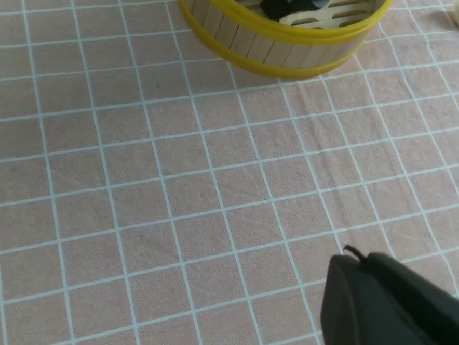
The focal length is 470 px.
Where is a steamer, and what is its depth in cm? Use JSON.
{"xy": [282, 28], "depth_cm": 43.8}
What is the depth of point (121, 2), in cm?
51.1
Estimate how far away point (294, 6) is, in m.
0.45
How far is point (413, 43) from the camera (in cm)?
55.2
